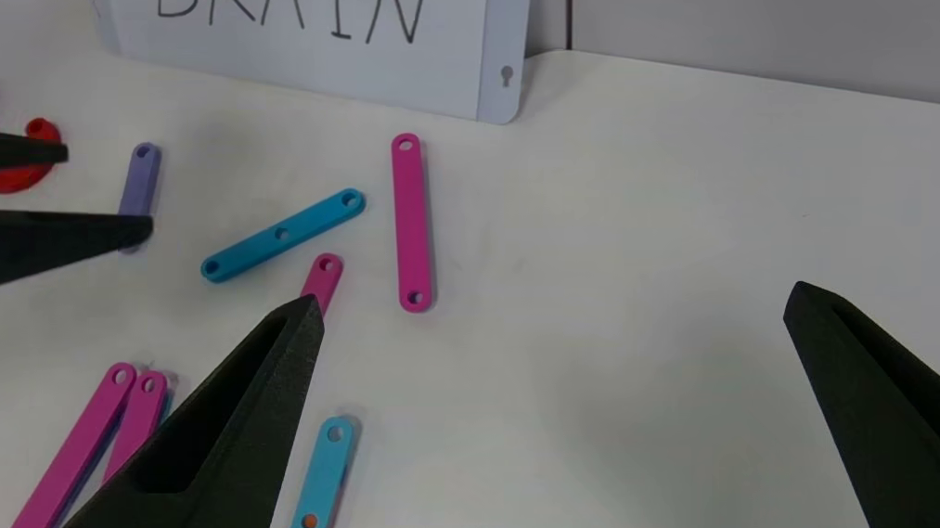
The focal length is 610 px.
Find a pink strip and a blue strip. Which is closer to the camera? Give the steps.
Pink strip: at (69, 465), depth ~ 36.0 cm
Blue strip: at (341, 207), depth ~ 40.3 cm
Depths: 36.0 < 40.3
Closer to the camera: pink strip
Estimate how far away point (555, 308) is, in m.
0.375
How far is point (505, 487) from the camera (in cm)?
34.3
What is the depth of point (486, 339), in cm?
37.3
